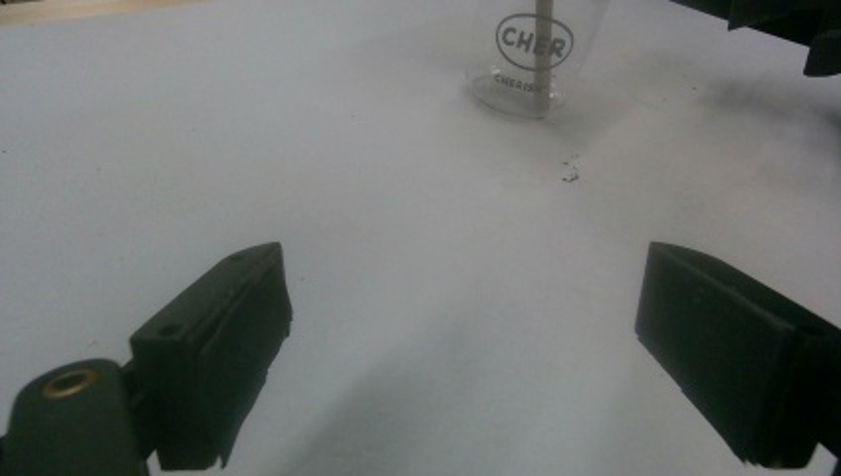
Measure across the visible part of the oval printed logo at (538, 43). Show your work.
Real size ≈ 4.2 cm
Edges: (496, 33), (569, 51)
Size in the image = sqrt((569 - 496)^2 + (51 - 33)^2) = 75 px
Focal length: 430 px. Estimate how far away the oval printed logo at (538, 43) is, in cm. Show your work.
Distance = focal length * real size / size in the image = 430 * 4.2 / 75 = 24.1 cm
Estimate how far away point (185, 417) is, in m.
0.062
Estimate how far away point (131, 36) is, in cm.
28.1
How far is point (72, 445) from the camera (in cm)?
4.8
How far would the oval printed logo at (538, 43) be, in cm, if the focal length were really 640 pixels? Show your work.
Distance = focal length * real size / size in the image = 640 * 4.2 / 75 = 35.8 cm
